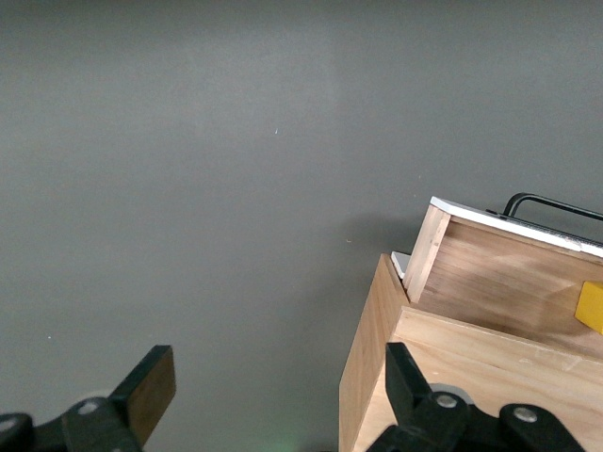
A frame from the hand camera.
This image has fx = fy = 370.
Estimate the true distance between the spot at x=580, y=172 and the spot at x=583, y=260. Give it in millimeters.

Approximately 173 mm.

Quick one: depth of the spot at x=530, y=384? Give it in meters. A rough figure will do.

I'd estimate 0.39 m.

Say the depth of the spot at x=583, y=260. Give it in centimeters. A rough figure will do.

It's roughly 43 cm from the lens.

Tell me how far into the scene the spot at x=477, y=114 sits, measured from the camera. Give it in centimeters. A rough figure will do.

The depth is 52 cm.

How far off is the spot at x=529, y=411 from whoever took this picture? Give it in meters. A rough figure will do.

Depth: 0.10 m.

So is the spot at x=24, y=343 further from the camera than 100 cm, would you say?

No

